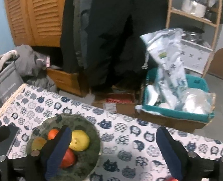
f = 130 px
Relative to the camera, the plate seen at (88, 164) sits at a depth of 31.6 cm.
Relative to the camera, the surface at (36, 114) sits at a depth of 45.1 cm.
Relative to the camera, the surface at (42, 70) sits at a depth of 92.2 cm.
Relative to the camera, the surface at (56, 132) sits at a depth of 36.0 cm.
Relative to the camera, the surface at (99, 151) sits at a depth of 30.2 cm.
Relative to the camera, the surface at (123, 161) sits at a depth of 30.9 cm.
